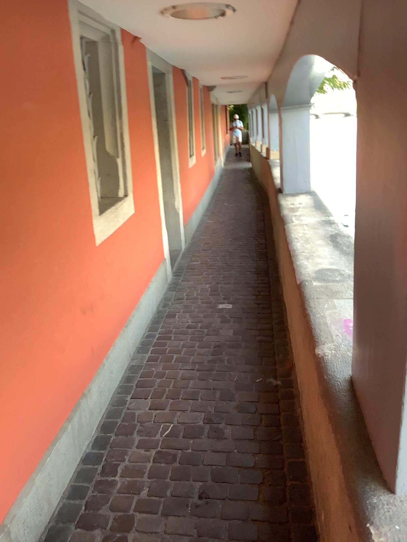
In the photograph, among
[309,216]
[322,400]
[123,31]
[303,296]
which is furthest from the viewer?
[309,216]

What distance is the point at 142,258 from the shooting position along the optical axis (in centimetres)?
339

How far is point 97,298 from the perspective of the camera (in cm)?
236

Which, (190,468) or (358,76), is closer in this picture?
(358,76)

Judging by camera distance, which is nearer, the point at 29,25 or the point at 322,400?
the point at 322,400

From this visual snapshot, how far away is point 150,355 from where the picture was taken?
287 centimetres

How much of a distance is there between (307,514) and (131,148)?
247cm

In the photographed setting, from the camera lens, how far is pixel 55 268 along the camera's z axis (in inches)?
73.0

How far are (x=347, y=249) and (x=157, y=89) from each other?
8.42ft

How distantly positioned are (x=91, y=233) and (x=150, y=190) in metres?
1.47

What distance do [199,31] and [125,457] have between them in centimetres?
263

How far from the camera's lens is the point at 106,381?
93.2 inches

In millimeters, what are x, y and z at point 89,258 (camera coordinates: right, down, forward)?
(-576, -56, 2260)

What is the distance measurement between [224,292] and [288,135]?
1.90 meters

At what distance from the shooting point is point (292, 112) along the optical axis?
4.59 m

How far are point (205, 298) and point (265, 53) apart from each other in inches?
89.2

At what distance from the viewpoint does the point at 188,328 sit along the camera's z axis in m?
3.23

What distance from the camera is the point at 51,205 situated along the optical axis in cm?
182

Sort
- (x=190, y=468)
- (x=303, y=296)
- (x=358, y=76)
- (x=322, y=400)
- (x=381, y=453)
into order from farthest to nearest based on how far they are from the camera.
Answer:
(x=303, y=296) > (x=190, y=468) > (x=322, y=400) > (x=358, y=76) > (x=381, y=453)

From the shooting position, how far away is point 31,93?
167 centimetres

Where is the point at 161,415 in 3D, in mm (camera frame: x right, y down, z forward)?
(-217, 732, 2271)

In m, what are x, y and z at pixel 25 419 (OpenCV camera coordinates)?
(-0.63, 0.53, 1.59)

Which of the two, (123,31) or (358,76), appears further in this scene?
(123,31)
